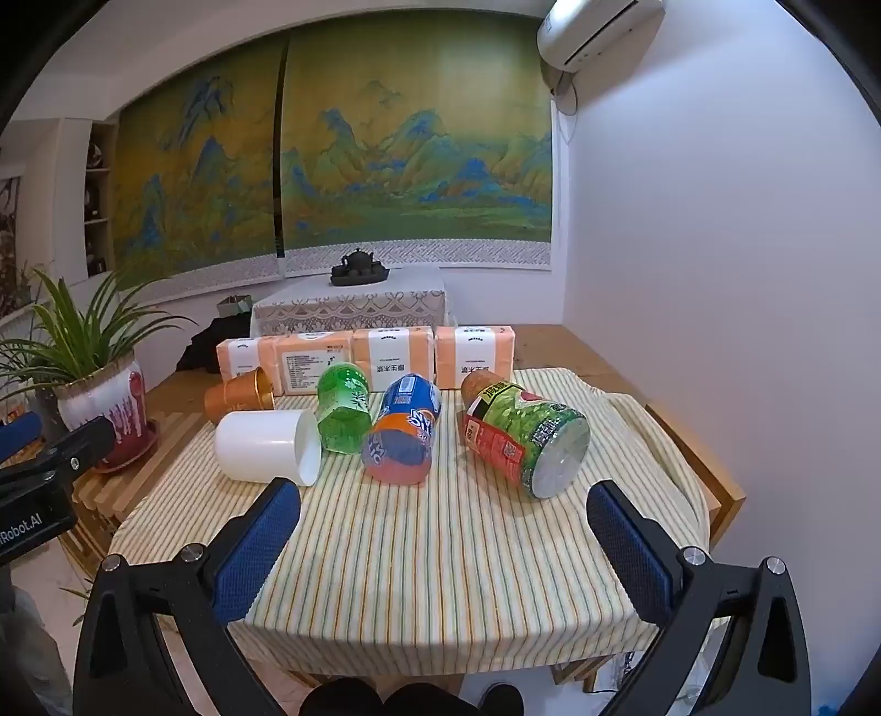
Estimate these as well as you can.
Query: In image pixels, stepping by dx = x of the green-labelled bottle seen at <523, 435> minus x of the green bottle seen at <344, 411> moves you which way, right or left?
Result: right
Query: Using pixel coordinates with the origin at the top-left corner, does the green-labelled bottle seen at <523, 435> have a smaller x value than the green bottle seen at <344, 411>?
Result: no
